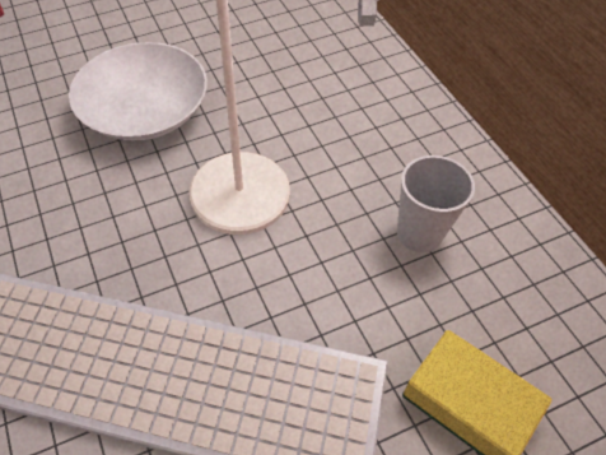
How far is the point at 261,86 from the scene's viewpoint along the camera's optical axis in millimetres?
784

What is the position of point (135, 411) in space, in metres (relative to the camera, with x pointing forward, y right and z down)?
(0.507, -0.153, 0.168)

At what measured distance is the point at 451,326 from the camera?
58.4 centimetres

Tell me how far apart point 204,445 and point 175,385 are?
0.06m

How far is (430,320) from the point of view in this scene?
588mm

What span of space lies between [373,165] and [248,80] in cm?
22.0

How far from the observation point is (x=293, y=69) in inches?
31.72

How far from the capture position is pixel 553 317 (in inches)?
23.41

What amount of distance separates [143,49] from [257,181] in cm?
26.6

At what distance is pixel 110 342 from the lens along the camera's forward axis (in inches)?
21.46

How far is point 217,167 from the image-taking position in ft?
2.23

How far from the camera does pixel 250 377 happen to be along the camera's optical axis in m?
0.53

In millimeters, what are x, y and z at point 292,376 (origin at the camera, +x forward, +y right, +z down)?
(530, -10, 140)

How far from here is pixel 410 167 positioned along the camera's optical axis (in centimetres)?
59.1

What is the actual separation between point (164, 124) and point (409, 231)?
34.4cm

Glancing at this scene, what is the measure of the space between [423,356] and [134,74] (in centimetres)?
52.5

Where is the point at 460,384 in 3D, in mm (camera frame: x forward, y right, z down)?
(509, 139, 139)
